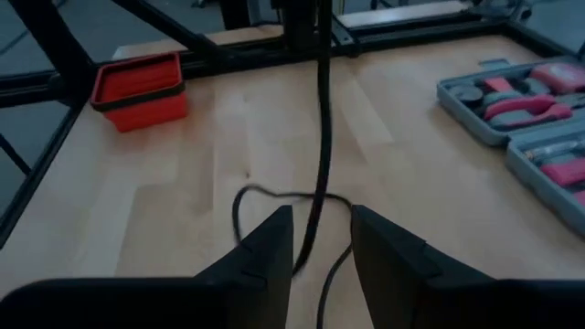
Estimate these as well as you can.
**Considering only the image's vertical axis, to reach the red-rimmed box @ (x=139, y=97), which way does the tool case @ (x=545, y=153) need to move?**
up

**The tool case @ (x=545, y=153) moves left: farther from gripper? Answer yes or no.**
no

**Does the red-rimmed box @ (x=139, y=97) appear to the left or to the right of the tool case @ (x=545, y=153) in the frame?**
left

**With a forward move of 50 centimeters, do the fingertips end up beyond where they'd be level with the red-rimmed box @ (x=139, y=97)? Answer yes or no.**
yes

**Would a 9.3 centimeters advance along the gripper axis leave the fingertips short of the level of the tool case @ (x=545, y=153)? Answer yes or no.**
yes

